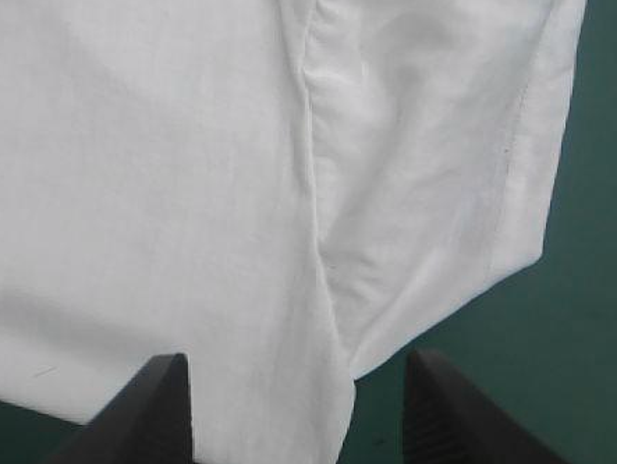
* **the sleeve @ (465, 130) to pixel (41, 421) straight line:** 22 cm
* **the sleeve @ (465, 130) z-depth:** 27 cm
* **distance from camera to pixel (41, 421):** 30 cm
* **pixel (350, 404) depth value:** 28 cm
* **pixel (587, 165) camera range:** 29 cm
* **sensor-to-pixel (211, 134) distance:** 30 cm
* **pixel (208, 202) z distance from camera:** 29 cm
